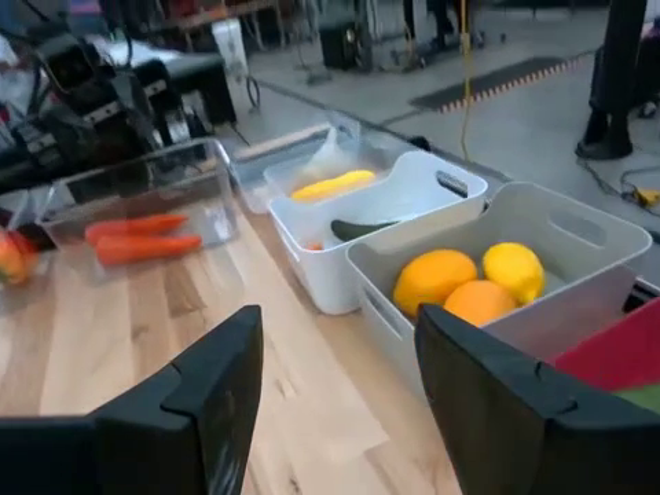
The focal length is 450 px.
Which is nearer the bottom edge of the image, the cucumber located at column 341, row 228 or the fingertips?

the fingertips

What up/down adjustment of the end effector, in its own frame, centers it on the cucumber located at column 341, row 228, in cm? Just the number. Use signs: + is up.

-9.6

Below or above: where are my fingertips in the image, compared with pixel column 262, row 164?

below

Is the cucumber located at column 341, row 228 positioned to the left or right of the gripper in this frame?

right

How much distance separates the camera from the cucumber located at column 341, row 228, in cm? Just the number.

49.5

